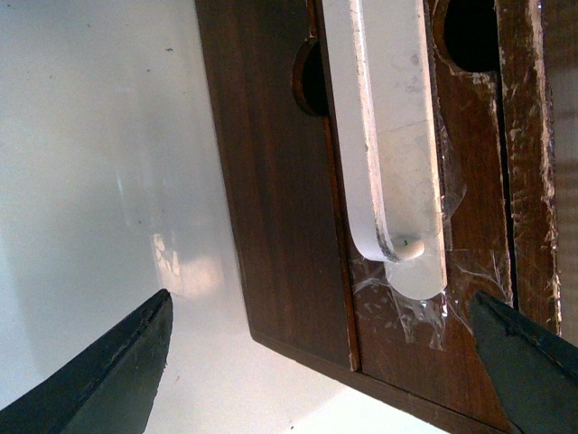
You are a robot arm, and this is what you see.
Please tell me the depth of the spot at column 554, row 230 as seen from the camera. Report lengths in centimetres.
11.7cm.
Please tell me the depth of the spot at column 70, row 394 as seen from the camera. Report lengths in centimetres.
6.4cm.
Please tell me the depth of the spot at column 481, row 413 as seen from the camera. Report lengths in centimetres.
14.8cm.
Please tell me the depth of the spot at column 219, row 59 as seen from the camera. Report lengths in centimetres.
24.6cm.
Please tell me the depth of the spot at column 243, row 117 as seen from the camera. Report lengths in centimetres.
23.5cm.
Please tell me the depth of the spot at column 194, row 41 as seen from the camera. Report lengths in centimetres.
26.7cm.
